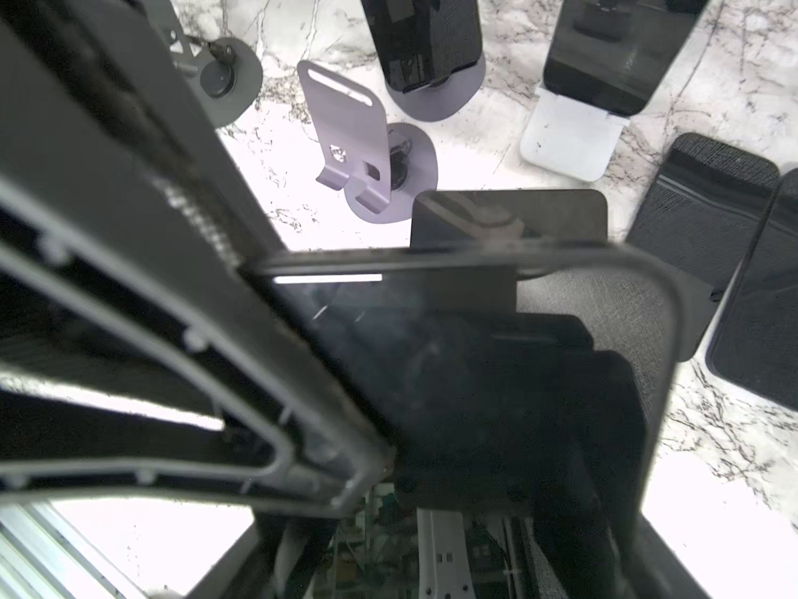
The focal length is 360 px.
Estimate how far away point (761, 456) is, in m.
0.236
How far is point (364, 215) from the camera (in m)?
0.301
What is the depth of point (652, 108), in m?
0.274
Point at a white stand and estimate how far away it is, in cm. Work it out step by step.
Pixel: (575, 139)
Endpoints: (527, 121), (612, 154)
Span in pixels = √((612 − 527)² + (154 − 121)²) = 91 px
True span ≈ 6.8 cm
Depth = focal length × true span ÷ span in pixels = 360 × 6.8 ÷ 91 = 26.9 cm
